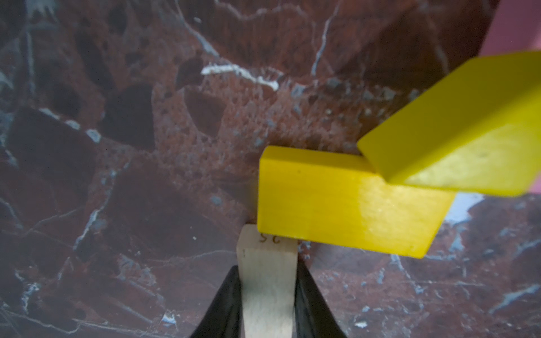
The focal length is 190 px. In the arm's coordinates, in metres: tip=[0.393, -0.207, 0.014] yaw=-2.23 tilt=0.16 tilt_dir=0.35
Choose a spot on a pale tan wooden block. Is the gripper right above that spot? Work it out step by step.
Pale tan wooden block: pixel (267, 292)
Where the gripper would land: (270, 275)
Error right in the image ≈ 0.000 m
Error up in the image ≈ 0.001 m
Image right, in the arm's axes = (cos(yaw), sin(yaw)) = (cos(-2.23), sin(-2.23)) = (-0.612, -0.790)
Image up, in the arm's axes = (-sin(yaw), cos(yaw)) = (0.790, -0.612)
Move = error right * image right + error up * image up = 0.000 * (-0.612, -0.790) + 0.001 * (0.790, -0.612) = (0.001, -0.001) m
Goal = tip + move = (0.393, -0.207) + (0.001, -0.001) = (0.394, -0.208) m
Distance to move = sqrt(0.001^2 + (-0.001)^2) = 0.001 m
Lined up (within 0.02 m)? 0.001 < 0.02, so yes
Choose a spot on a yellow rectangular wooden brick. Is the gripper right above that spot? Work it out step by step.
Yellow rectangular wooden brick: pixel (345, 204)
Where the gripper would land: (270, 275)
Error right in the image ≈ 0.027 m
Error up in the image ≈ 0.049 m
Image right, in the arm's axes = (cos(yaw), sin(yaw)) = (cos(-2.23), sin(-2.23)) = (-0.612, -0.790)
Image up, in the arm's axes = (-sin(yaw), cos(yaw)) = (0.790, -0.612)
Move = error right * image right + error up * image up = 0.027 * (-0.612, -0.790) + 0.049 * (0.790, -0.612) = (0.022, -0.051) m
Goal = tip + move = (0.393, -0.207) + (0.022, -0.051) = (0.415, -0.258) m
Distance to move = sqrt(0.022^2 + (-0.051)^2) = 0.056 m
Lined up (within 0.02 m)? 0.056 >= 0.02, so no
